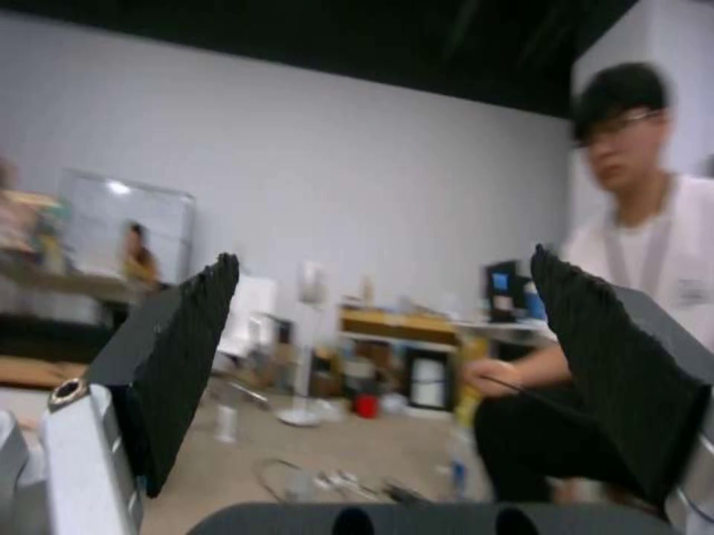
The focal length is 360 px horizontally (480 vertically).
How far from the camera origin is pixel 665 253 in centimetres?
88.1

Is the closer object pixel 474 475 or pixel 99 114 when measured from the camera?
pixel 474 475

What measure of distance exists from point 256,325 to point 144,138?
279.4cm

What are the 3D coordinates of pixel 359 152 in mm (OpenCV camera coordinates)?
(4, -1102, 4757)

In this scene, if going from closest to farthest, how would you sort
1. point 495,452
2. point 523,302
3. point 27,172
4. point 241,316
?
1. point 495,452
2. point 523,302
3. point 241,316
4. point 27,172

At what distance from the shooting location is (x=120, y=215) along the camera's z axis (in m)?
4.241

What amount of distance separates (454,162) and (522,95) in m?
1.185

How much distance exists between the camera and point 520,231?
191.07 inches

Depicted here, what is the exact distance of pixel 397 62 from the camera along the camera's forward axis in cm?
483.0

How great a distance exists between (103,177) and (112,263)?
89.24 inches

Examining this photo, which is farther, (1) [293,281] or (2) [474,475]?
(1) [293,281]

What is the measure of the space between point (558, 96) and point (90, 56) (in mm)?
6113

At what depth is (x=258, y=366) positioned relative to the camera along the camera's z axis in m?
3.886

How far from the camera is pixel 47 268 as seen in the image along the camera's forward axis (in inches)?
104.66

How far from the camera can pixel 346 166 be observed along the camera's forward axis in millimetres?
4726

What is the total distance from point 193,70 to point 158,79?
438 millimetres

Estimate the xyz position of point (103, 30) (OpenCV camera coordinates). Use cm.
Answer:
(-320.2, -220.2, 452.6)

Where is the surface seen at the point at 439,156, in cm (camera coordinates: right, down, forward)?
(107.5, -108.7, 485.7)

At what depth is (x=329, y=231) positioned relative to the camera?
462.9 centimetres

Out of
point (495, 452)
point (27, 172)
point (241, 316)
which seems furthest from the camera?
point (27, 172)

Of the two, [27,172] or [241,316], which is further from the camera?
[27,172]

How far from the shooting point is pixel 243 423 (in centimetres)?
266.0

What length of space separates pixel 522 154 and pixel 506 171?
29.1 centimetres
